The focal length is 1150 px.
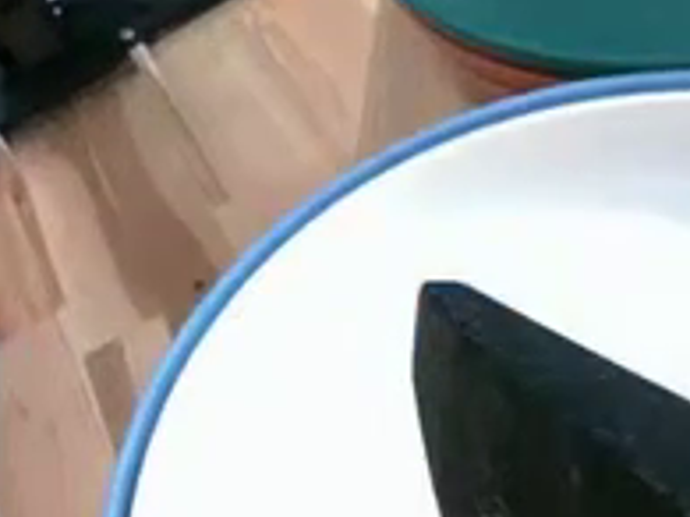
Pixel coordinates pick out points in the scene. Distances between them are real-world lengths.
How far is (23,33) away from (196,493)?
50.8 cm

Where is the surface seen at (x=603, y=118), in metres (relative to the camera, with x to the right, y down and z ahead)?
(0.059, -0.034, 0.286)

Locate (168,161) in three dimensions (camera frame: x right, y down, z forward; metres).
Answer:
(-0.099, -0.054, 0.635)

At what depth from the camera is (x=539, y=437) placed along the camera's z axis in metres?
0.09

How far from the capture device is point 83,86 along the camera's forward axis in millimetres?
709

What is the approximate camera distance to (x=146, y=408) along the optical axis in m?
0.26

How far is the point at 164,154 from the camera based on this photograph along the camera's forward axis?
639 millimetres

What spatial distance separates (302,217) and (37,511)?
0.27 m

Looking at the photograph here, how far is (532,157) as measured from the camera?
0.29 meters

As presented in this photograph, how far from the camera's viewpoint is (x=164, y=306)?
0.56 m

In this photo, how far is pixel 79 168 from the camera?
0.66 m

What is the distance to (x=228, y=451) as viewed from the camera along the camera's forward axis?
0.26m

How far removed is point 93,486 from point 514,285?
279 mm

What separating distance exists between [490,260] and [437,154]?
0.094ft

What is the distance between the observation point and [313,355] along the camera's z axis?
0.916ft

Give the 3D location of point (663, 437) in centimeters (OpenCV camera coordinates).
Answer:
(1.9, 1.1, 8.0)
